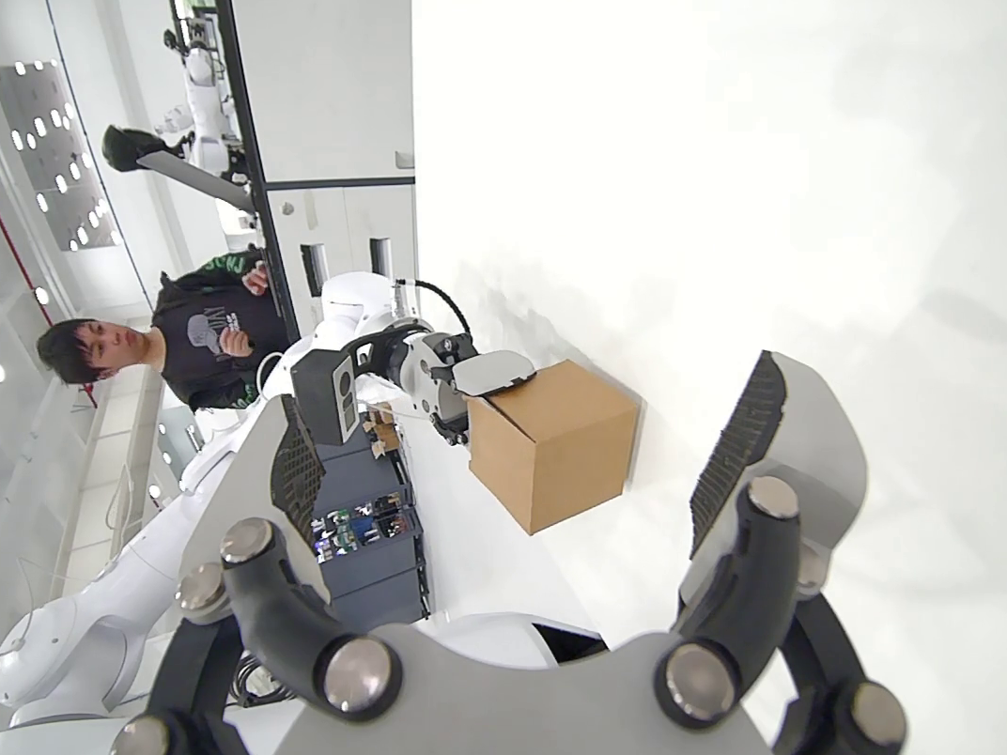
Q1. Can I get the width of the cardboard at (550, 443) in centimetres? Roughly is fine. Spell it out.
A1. thirteen centimetres

